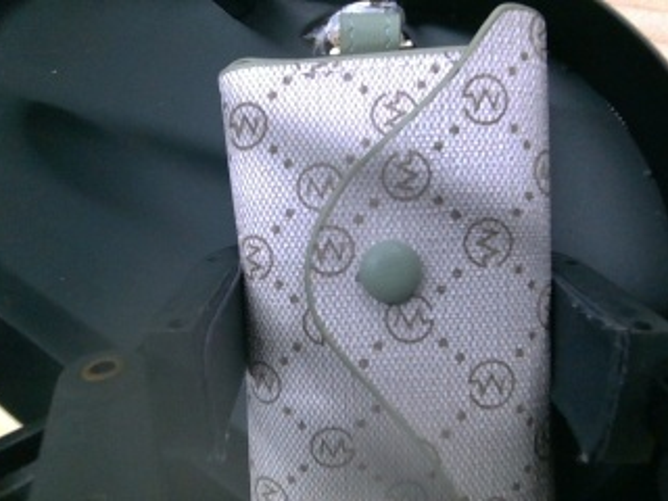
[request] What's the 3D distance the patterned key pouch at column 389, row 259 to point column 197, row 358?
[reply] 0.034 m.
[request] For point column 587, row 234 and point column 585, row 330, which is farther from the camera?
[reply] Point column 587, row 234.
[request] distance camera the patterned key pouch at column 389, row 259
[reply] 0.076 m.
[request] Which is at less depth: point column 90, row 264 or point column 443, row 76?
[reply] Point column 443, row 76.
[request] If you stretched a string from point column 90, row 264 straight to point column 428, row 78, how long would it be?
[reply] 0.142 m.
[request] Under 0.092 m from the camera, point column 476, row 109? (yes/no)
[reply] Yes.
